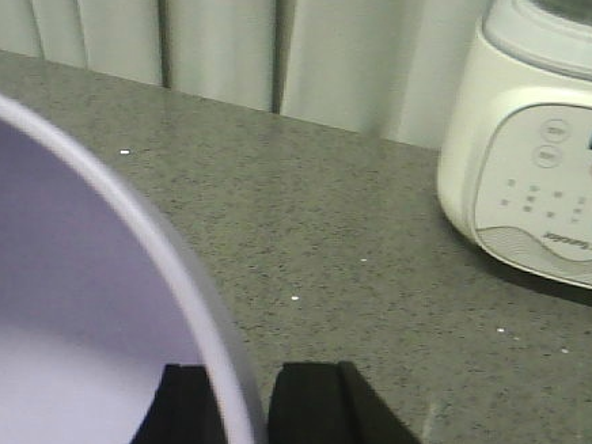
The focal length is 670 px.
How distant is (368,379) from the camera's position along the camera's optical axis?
42.9 cm

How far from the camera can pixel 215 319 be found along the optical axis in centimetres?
9.0

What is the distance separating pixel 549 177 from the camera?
0.455 meters

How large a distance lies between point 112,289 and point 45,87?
65.0cm

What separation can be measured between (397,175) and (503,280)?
0.156 meters

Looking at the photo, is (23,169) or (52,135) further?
(23,169)

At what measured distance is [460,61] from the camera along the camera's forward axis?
0.618 m

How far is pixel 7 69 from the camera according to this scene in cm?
75.3

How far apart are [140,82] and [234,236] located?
299 millimetres

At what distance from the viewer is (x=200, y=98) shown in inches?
28.80

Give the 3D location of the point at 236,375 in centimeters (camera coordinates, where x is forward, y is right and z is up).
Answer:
(8.8, -0.8, -2.0)

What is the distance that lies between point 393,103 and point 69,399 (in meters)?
0.567

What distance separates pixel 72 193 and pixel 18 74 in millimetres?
695

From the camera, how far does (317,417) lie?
0.099 meters

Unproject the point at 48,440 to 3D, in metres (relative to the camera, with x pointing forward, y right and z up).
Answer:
(0.151, -0.057, -0.050)

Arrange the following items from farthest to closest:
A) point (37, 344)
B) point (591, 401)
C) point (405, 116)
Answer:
point (405, 116) → point (591, 401) → point (37, 344)

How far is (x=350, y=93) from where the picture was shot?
2.217ft

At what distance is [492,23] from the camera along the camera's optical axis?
0.477 metres

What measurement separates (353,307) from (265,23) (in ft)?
1.061

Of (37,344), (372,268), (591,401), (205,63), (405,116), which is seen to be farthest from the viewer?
(205,63)

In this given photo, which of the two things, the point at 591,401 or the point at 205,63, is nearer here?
the point at 591,401

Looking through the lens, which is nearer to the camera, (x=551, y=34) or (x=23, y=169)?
(x=23, y=169)

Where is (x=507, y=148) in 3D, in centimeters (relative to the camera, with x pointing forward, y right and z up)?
(45.6, 13.8, 4.8)
